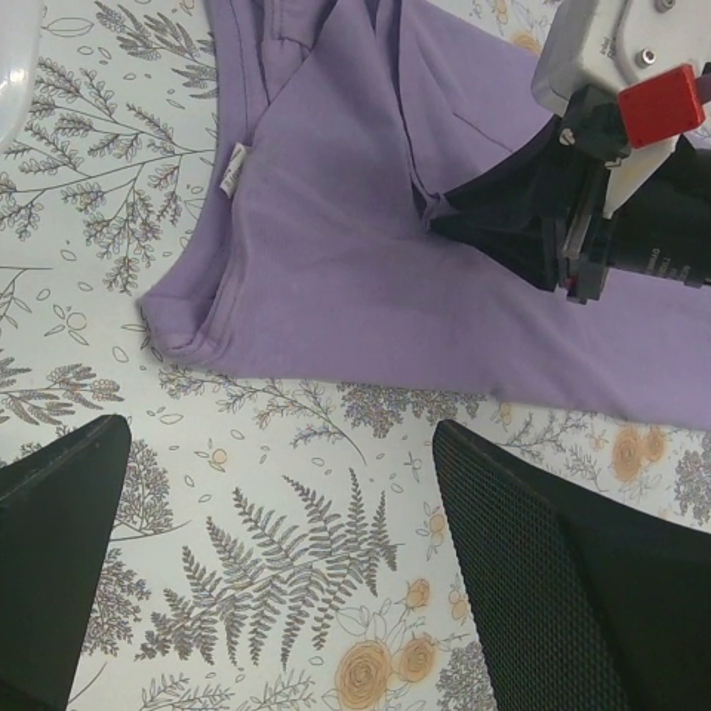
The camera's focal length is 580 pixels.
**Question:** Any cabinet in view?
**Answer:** No

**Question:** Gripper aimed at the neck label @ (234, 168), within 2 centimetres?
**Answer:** No

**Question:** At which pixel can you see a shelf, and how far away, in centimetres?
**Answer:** There isn't a shelf in this view.

